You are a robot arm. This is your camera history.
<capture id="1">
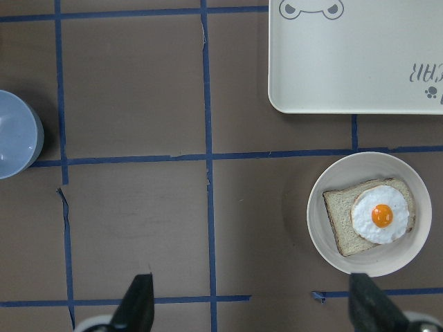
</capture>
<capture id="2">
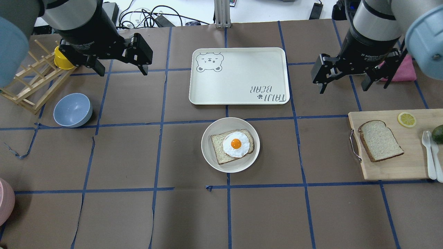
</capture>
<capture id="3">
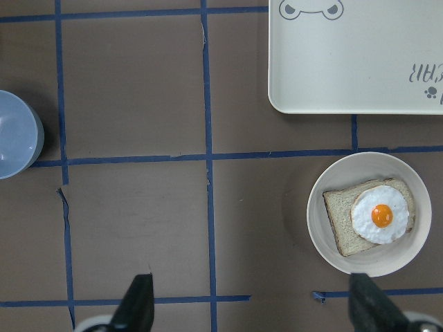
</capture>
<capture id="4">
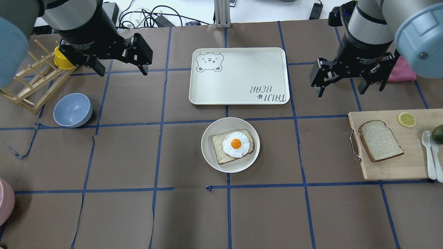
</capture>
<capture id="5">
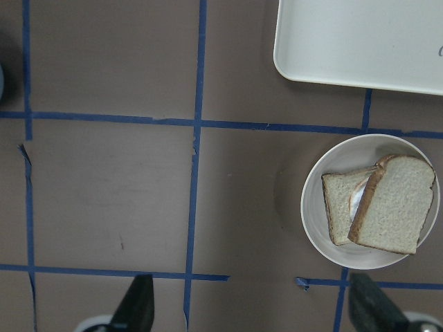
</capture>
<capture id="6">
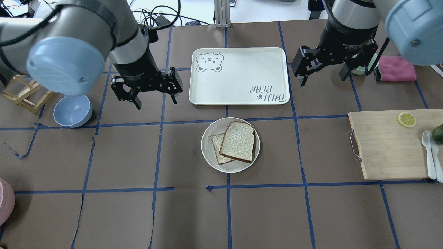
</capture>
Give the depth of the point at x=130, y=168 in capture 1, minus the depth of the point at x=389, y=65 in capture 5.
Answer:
0.086 metres
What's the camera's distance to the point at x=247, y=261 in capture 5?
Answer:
~0.493 metres
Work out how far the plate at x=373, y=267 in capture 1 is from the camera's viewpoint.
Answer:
~0.514 metres
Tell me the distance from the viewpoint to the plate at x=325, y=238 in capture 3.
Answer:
~0.523 metres
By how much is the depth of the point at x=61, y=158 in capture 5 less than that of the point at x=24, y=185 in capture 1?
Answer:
0.071 metres
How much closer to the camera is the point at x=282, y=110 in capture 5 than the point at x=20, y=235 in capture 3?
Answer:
0.080 metres
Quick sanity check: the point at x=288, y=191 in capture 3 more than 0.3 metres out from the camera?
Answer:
yes
